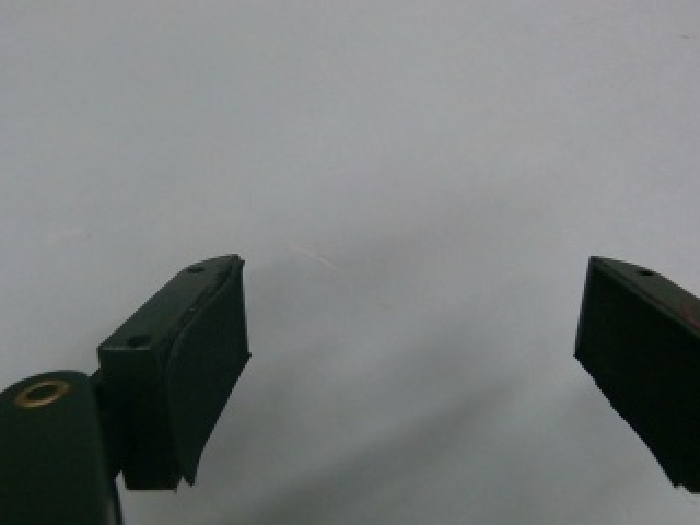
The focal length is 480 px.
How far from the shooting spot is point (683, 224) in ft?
0.504

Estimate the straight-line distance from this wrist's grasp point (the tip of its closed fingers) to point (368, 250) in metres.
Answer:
0.031

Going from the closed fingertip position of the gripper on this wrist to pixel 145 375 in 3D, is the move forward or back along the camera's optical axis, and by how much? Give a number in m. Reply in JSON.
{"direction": "back", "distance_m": 0.049}

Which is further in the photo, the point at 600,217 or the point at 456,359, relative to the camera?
the point at 600,217

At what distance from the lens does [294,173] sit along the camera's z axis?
15.0cm

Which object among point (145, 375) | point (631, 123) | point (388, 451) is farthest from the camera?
point (631, 123)

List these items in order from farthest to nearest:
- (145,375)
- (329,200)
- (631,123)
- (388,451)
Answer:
(631,123) > (329,200) > (388,451) > (145,375)

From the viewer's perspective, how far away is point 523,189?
15.5 centimetres

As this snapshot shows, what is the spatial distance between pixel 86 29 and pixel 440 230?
14.3 centimetres

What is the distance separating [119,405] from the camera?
0.065 metres

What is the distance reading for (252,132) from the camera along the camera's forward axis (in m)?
0.156

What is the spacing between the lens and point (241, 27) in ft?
0.580

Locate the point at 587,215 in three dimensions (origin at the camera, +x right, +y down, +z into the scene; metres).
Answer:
(0.078, -0.015, 0.152)

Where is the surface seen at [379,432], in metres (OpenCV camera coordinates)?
(0.007, 0.043, 0.119)

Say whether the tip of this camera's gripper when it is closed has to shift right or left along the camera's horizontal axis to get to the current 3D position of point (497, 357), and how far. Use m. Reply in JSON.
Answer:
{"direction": "right", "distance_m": 0.027}

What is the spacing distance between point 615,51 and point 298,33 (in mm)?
129

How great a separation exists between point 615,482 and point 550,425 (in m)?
0.020

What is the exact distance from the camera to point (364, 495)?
112 mm

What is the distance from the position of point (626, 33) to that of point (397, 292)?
0.520 feet

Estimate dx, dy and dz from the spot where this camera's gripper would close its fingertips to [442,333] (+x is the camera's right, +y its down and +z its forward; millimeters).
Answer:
(12, 12, 18)

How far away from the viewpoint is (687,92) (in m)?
0.182

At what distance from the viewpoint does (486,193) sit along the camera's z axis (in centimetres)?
15.3

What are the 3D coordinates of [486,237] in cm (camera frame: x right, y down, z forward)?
(4.2, -0.8, 14.5)

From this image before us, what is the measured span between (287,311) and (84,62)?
0.375ft

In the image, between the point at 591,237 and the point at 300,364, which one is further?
the point at 591,237

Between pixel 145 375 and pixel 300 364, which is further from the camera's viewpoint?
pixel 300 364

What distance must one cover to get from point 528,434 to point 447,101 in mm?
113
